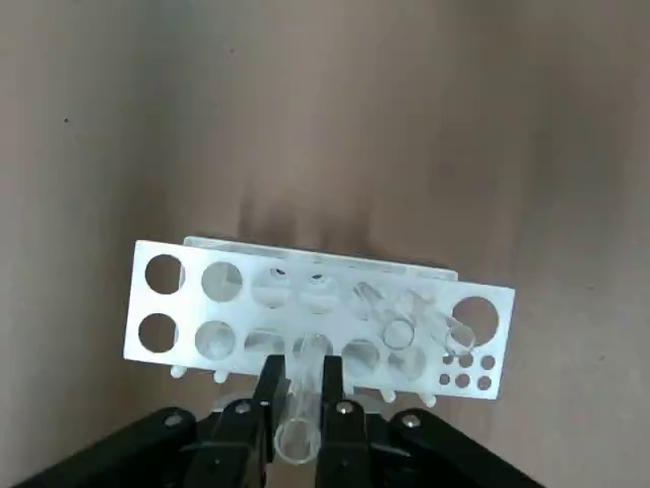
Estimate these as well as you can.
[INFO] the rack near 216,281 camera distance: 22.8 centimeters
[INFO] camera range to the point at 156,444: 9.5 centimeters
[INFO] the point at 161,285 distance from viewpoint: 32.0 centimeters
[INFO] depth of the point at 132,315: 22.4 centimeters
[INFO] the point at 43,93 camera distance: 30.5 centimeters
